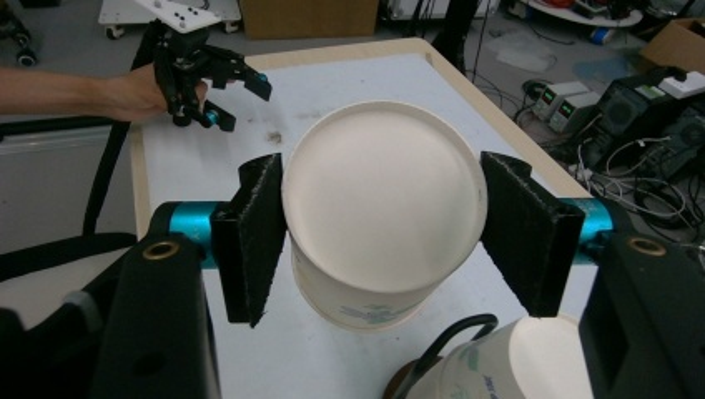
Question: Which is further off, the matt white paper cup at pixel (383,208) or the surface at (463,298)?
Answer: The surface at (463,298), by depth.

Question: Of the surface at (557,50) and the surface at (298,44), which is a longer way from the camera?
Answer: The more distant is the surface at (557,50).

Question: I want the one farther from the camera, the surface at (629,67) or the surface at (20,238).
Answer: The surface at (629,67) lies farther out.

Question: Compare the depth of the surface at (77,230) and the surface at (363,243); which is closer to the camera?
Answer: The surface at (363,243), it seems.

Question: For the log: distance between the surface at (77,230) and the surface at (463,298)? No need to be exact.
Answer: Looks like 1.29 m.

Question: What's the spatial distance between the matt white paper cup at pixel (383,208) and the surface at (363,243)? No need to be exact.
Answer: Around 0.01 m.

